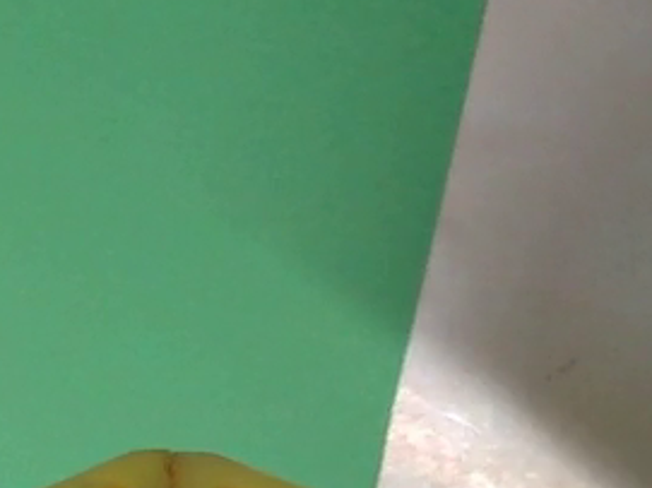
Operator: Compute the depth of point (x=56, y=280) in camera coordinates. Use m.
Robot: It's roughly 0.145 metres from the lens.
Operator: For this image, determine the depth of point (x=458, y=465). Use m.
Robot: Close to 0.115 metres.
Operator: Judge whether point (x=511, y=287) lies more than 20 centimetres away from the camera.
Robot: Nope.
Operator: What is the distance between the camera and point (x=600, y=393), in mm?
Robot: 105 millimetres.
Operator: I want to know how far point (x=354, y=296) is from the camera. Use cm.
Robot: 11.8 centimetres.
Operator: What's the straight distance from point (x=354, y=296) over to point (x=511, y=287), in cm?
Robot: It's about 2.0 centimetres.
